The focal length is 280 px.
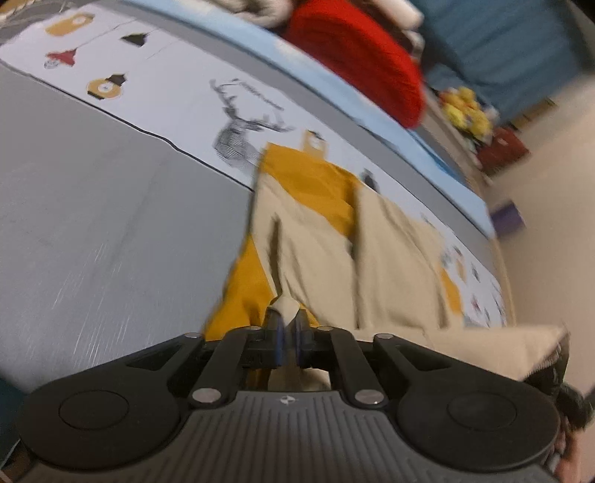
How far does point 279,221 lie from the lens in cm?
37.3

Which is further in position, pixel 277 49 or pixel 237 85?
pixel 277 49

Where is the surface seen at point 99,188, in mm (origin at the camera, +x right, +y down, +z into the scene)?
(-226, -72, 267)

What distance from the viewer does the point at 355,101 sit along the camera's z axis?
0.760 meters

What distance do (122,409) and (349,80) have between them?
980mm

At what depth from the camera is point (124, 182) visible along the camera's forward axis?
28.9 centimetres

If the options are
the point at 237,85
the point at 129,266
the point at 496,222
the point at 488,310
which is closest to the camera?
the point at 129,266

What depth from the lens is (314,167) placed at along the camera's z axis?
455 millimetres

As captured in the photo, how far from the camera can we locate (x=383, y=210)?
482 millimetres

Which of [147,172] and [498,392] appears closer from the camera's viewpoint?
[498,392]

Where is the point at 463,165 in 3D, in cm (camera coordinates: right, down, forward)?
(112.3, -54.5, 148.9)

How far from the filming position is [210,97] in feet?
1.436

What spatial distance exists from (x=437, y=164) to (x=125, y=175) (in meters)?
1.190

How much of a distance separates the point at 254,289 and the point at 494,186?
1.913 metres

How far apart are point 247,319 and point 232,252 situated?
0.094 m

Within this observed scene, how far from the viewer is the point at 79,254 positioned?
0.230 metres

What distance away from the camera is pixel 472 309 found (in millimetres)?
751

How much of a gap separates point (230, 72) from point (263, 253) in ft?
1.421

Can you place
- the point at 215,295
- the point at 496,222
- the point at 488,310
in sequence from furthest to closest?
the point at 496,222
the point at 488,310
the point at 215,295

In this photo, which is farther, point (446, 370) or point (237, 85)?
point (237, 85)

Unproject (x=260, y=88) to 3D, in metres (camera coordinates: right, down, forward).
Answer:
(-0.066, -0.356, 0.540)

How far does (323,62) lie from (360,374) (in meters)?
0.935

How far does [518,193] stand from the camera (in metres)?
1.405
